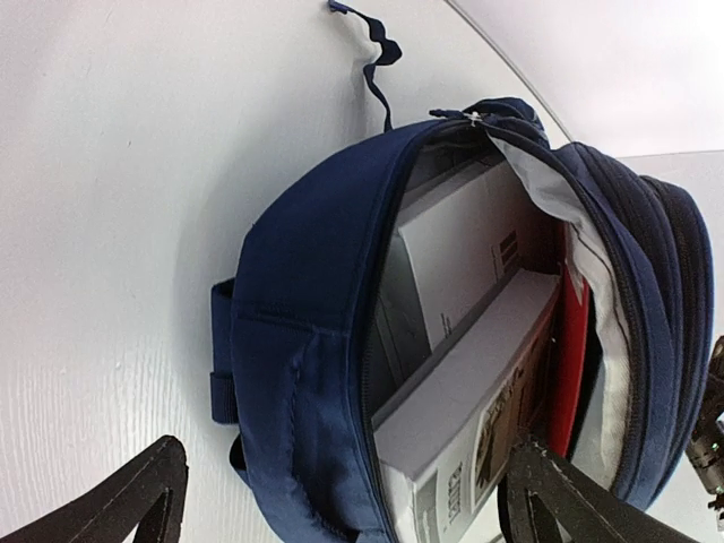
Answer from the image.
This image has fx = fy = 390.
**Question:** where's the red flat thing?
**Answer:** it's inside the backpack, next to the white box-like items.

**Question:** I need to know: is the surface at x=477, y=364 nearer the camera than the surface at x=324, y=278 is? Write 1 for yes and 0 for no.
**Answer:** 0

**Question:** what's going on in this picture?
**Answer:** an open navy backpack with boxes or thick books inside is lying on a white surface, with dark gripper fingers at the bottom edge.

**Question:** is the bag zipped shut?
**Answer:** no, it's open

**Question:** Estimate the camera's range to the surface at x=71, y=190. Tell me briefly.
**Answer:** Roughly 15.4 centimeters.

**Question:** Can you tell if the loose navy strap at x=391, y=51 is closer to the camera than the student bag at x=306, y=339? Write 1 for yes and 0 for no.
**Answer:** 0

